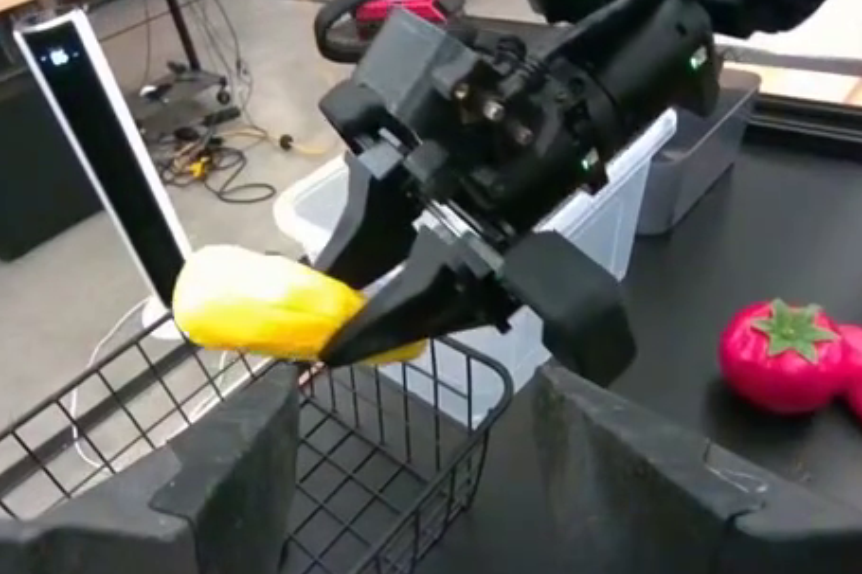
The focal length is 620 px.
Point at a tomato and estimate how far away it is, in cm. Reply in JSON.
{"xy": [779, 345], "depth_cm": 37.0}
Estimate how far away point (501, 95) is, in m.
0.205
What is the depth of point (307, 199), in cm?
44.1
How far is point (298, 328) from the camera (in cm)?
26.0
